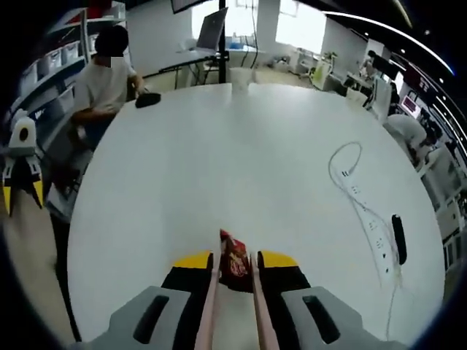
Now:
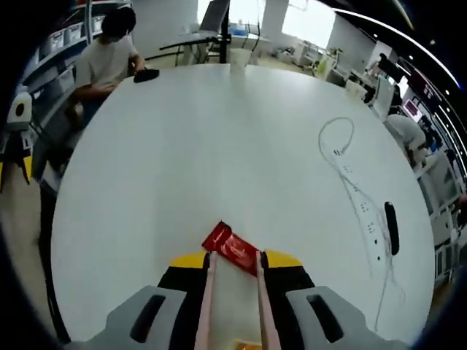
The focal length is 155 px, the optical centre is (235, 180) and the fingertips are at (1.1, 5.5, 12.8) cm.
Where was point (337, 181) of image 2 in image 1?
[345, 202]
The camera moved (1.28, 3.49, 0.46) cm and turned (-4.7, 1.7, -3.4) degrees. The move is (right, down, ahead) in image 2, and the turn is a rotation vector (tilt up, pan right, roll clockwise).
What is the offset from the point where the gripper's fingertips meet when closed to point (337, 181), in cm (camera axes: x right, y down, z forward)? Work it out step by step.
Match in image 1: (345, 202)
Lens distortion: too large to triangulate
Depth by eye ≈ 23.2 cm
Right of the camera ≈ 17.9 cm
Down from the camera ≈ 0.2 cm
From the fingertips = (right, down, depth) − fingertips = (17.9, 0.2, 23.2) − (1.1, 5.5, 12.8) = (16.8, -5.3, 10.4) cm
If I closed now, would that point be between the fingertips? no
